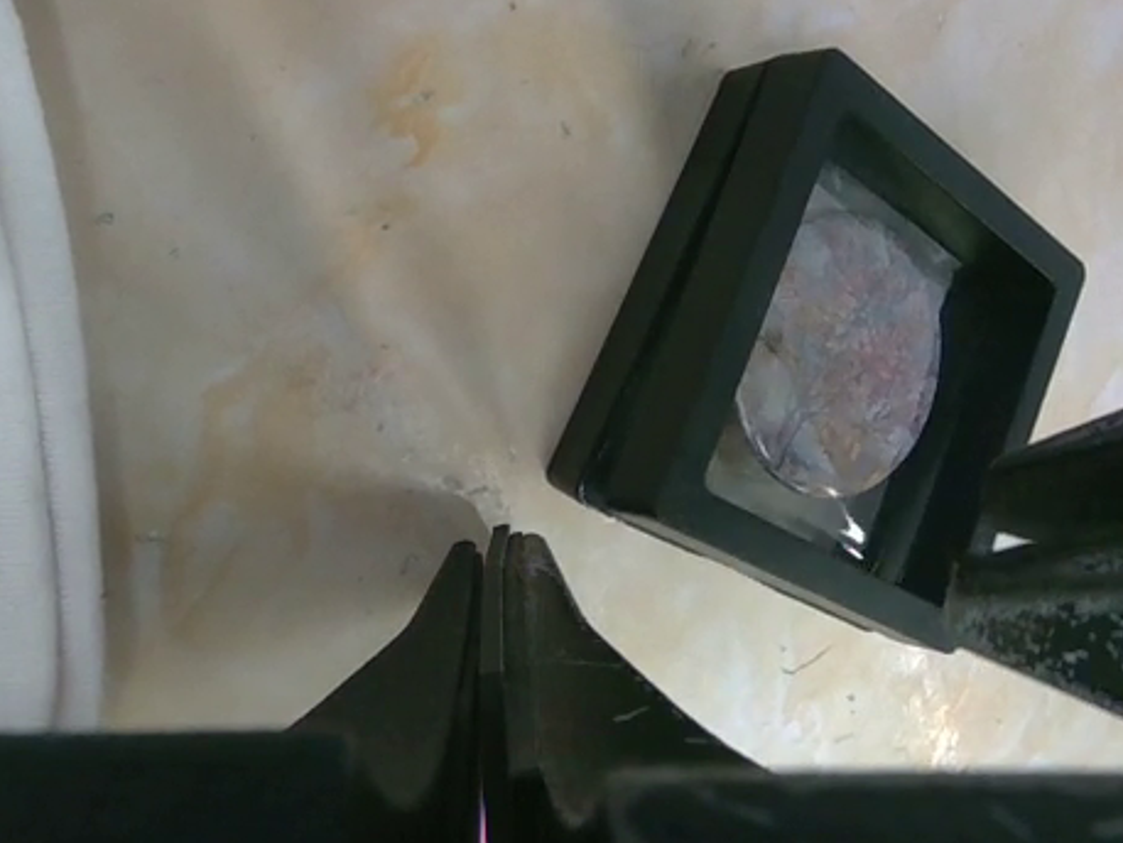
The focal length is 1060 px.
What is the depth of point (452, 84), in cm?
13.9
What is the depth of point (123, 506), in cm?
13.0
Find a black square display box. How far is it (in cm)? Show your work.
Location: (810, 128)
Opposite edges: (743, 569), (938, 138)
Apparent size = sqrt((938 - 743)**2 + (569 - 138)**2) = 473 px
Real size ~ 6.8 cm
Distance from the camera = focal length * real size / apparent size = 1060 * 6.8 / 473 = 15.2 cm
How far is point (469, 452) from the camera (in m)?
0.150
